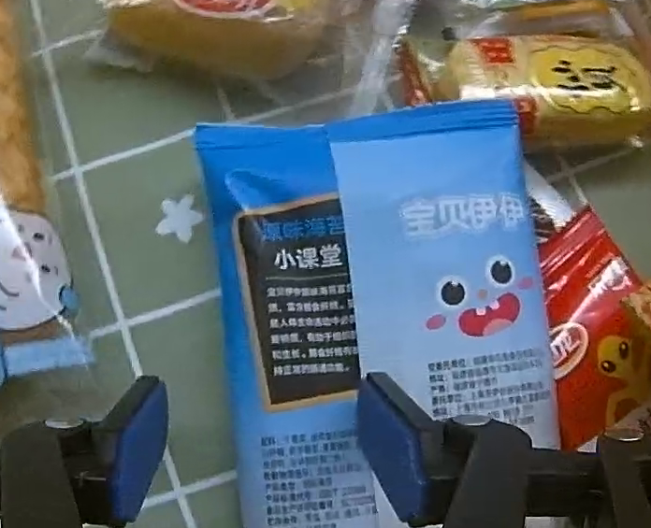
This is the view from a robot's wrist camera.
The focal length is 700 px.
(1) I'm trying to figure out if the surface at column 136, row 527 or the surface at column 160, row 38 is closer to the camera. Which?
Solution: the surface at column 136, row 527
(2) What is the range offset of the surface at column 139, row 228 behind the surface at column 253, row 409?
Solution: 2.8 centimeters
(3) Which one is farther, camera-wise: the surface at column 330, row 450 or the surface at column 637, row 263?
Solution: the surface at column 637, row 263
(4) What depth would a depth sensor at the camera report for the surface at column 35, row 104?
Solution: 20.5 centimeters
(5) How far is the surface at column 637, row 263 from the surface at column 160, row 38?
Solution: 17.1 centimeters
